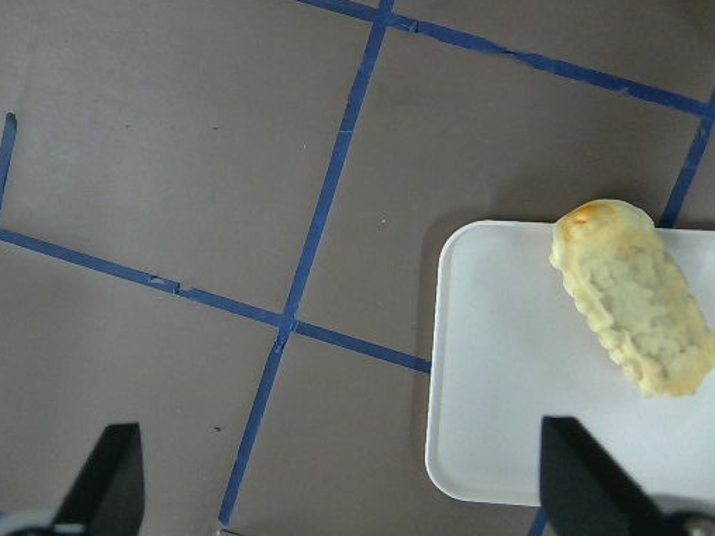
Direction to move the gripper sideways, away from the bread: left.
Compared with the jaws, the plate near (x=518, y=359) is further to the right in the image.
